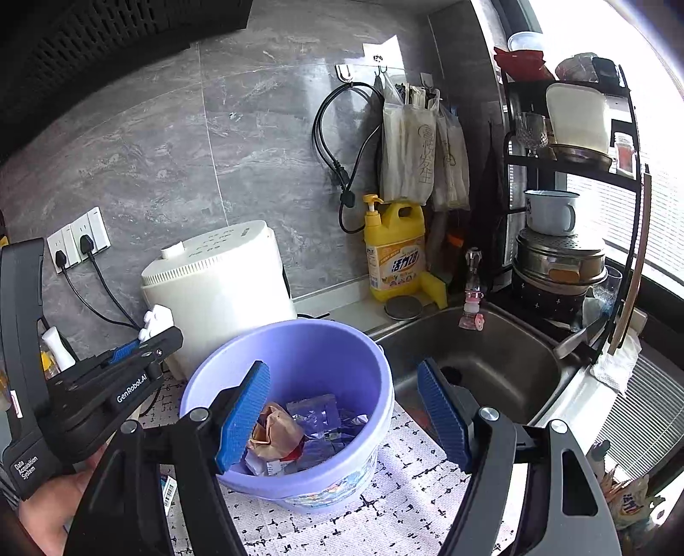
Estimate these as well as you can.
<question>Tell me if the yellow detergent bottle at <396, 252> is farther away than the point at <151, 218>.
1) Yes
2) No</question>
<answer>1)</answer>
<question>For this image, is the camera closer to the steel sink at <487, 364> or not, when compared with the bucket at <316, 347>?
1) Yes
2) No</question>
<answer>2)</answer>
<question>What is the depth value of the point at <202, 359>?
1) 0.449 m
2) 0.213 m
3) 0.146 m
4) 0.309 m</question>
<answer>4)</answer>
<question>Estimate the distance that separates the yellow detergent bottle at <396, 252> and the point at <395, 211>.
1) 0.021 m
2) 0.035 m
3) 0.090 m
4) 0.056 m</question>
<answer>3)</answer>
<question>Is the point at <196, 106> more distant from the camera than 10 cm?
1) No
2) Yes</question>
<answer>2)</answer>
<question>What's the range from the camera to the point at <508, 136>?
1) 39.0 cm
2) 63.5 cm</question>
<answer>1)</answer>
